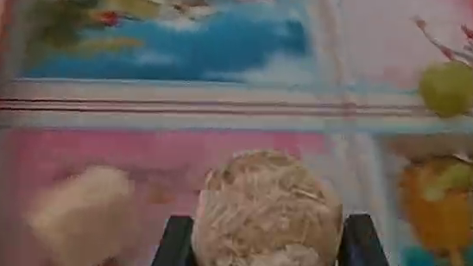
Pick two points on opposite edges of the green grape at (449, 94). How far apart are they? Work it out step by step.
Physical span ≈ 2.5 cm
Edges: (442, 62), (455, 116)
Span in the image = √((455 - 442)² + (116 - 62)²) = 56 px
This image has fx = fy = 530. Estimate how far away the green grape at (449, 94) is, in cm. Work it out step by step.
Depth = focal length · physical span / span in the image = 530 · 2.5 / 56 = 23.7 cm
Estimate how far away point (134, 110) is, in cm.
19.5
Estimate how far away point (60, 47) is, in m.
0.199
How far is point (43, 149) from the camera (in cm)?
17.7
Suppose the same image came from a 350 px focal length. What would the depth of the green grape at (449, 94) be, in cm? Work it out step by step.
Depth = focal length · physical span / span in the image = 350 · 2.5 / 56 = 15.6 cm
